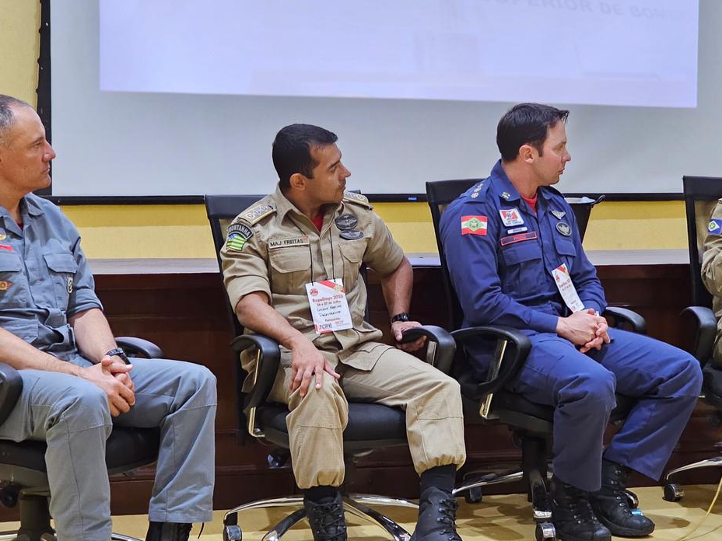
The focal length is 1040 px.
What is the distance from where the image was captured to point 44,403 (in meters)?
2.40

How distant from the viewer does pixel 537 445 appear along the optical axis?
3.28 meters

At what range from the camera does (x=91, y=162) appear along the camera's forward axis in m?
4.24

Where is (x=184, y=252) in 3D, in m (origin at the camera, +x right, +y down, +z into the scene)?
(-0.73, -0.08, 4.36)

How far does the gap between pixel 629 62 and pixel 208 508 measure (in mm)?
3001

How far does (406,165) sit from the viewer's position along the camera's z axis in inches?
177

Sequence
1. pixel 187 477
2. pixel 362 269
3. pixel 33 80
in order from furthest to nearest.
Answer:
pixel 33 80 > pixel 362 269 > pixel 187 477

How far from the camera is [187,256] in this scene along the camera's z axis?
14.3 feet

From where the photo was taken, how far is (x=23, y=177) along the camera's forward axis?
2.68 m

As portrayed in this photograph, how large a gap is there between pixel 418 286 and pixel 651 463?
3.26 ft

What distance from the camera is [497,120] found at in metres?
4.62

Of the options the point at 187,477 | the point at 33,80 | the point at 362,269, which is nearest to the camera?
the point at 187,477

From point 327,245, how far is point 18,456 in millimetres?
1051

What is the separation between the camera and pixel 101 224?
169 inches

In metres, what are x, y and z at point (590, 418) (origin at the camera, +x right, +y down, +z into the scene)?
(0.65, 0.42, 2.90)

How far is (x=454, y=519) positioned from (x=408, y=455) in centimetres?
63

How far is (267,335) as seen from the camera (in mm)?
2895

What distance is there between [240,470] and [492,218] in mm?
1196

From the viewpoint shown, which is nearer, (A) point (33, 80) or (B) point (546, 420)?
(B) point (546, 420)

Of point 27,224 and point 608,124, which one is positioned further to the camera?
point 608,124

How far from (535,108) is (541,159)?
0.16 metres

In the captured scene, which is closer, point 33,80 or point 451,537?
point 451,537

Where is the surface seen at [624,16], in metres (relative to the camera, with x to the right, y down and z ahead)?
(1.19, -1.15, 4.63)
